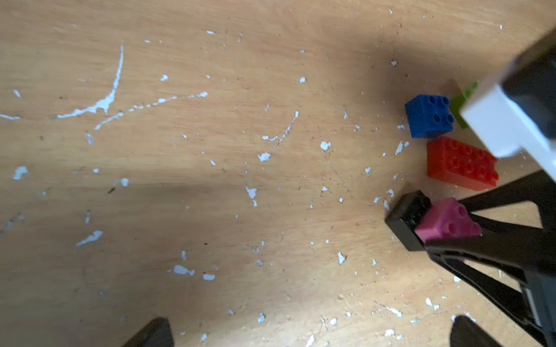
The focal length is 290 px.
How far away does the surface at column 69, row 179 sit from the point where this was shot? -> Roughly 6.5 inches from the viewpoint.
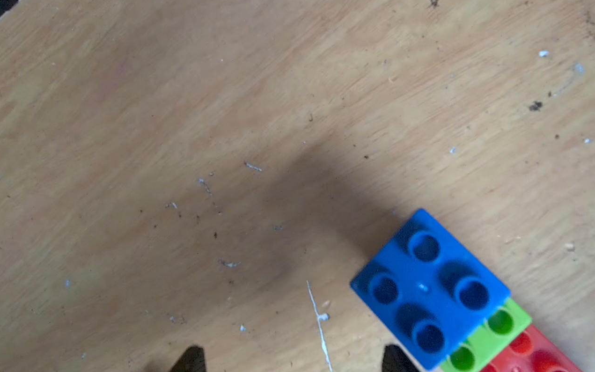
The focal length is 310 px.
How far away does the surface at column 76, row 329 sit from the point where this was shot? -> Roughly 7.2 inches from the viewpoint.
